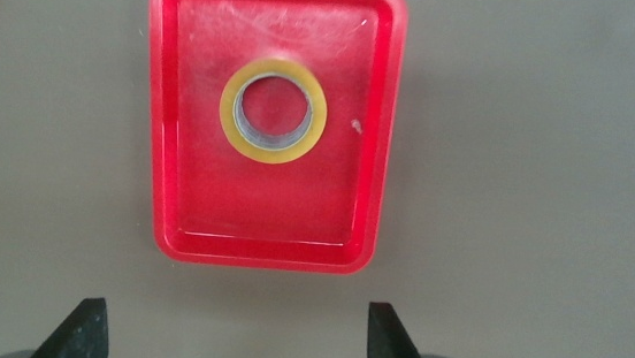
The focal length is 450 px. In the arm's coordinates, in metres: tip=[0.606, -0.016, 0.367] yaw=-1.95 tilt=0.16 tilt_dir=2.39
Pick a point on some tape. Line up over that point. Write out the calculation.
Tape: pixel (273, 111)
Spot straight below the gripper: (276, 119)
Offset right in the image ≈ -0.004 m
Offset up in the image ≈ 0.010 m
Image right, in the arm's axes = (cos(yaw), sin(yaw)) = (cos(-1.95), sin(-1.95)) = (-0.370, -0.929)
Image up, in the arm's axes = (-sin(yaw), cos(yaw)) = (0.929, -0.370)
Move = offset right · image right + offset up · image up = -0.004 · (-0.370, -0.929) + 0.010 · (0.929, -0.370) = (0.011, 0.000) m
Target = tip + move = (0.606, -0.016) + (0.011, 0.000) = (0.617, -0.016) m
Length of the move = √(0.011² + 0.000²) = 0.011 m
Already lined up (within 0.02 m)? 0.011 < 0.02, so yes
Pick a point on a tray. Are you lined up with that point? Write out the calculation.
Tray: pixel (366, 206)
Spot straight below the gripper: (276, 119)
Offset right in the image ≈ 0.105 m
Offset up in the image ≈ -0.100 m
Image right, in the arm's axes = (cos(yaw), sin(yaw)) = (cos(-1.95), sin(-1.95)) = (-0.370, -0.929)
Image up, in the arm's axes = (-sin(yaw), cos(yaw)) = (0.929, -0.370)
Move = offset right · image right + offset up · image up = 0.105 · (-0.370, -0.929) + (-0.100) · (0.929, -0.370) = (-0.132, -0.061) m
Target = tip + move = (0.606, -0.016) + (-0.132, -0.061) = (0.474, -0.077) m
Length of the move = √((-0.132)² + (-0.061)²) = 0.145 m
Lined up (within 0.02 m)? 0.145 ≥ 0.02, so no
